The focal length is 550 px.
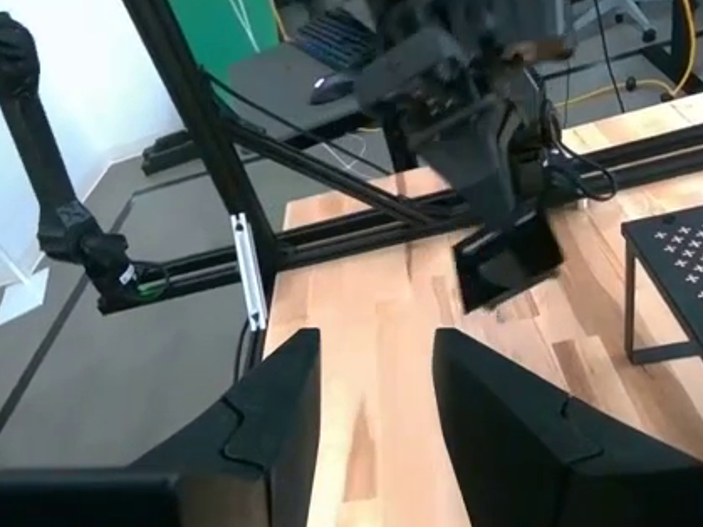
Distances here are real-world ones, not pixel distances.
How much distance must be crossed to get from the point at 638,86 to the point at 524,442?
300.4cm

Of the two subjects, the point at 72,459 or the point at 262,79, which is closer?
the point at 262,79

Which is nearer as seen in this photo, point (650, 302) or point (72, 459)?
point (650, 302)

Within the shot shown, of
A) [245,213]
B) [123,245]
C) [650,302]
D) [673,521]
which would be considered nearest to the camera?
[673,521]

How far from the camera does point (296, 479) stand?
0.076 m

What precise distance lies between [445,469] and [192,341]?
170.1 centimetres

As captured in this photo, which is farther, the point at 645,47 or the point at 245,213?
the point at 645,47

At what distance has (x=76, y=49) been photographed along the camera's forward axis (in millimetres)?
3181

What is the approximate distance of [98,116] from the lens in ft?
11.265

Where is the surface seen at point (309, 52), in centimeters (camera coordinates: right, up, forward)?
(-10.2, 51.1, 130.5)

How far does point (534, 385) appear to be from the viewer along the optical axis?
0.079m

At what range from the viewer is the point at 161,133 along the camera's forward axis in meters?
3.571

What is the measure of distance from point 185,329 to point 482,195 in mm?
1932

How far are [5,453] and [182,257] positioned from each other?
60.60 inches

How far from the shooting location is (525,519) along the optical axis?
0.224ft

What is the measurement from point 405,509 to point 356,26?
107.6cm

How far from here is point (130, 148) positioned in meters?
3.589

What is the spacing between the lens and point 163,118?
3522 millimetres

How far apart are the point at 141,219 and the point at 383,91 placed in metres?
2.930

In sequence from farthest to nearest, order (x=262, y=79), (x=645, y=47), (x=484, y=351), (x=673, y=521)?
(x=645, y=47) > (x=262, y=79) > (x=484, y=351) > (x=673, y=521)

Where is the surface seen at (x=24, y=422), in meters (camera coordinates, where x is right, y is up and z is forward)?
(-1.200, -0.581, 1.944)

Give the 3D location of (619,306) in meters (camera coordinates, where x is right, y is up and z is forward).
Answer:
(0.268, -0.043, 0.552)

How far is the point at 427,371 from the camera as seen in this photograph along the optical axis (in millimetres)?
558
